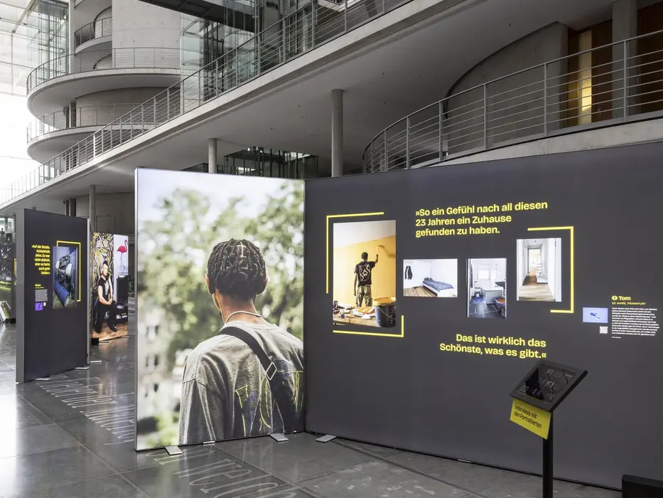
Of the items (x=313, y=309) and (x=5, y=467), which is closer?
(x=5, y=467)

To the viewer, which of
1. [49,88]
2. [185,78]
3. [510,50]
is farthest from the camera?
[49,88]

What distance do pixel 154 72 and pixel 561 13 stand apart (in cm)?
2277

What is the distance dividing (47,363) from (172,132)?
12200mm

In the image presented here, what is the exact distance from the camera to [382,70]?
13.2 metres

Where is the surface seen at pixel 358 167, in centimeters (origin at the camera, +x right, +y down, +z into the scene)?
(135, -411, 2777)

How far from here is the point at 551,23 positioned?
452 inches

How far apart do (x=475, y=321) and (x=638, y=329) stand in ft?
4.32

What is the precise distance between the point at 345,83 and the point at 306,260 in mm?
9121

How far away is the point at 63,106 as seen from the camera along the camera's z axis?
33.5m

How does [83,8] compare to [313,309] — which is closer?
[313,309]

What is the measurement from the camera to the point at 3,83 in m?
43.0

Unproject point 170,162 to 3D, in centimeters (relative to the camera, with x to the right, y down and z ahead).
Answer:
(-728, -391, 2459)

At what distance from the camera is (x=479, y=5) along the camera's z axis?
1018cm

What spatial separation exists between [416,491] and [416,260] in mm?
2140

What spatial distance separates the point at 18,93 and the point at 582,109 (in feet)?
146

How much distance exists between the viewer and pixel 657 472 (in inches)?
175

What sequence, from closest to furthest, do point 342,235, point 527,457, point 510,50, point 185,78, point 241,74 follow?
point 527,457
point 342,235
point 510,50
point 241,74
point 185,78

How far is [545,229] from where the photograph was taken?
16.2 ft

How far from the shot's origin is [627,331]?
462 centimetres

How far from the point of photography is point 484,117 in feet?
34.9

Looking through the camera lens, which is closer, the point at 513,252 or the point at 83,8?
the point at 513,252

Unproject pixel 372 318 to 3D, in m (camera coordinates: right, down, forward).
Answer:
(0.43, 0.72, 5.73)
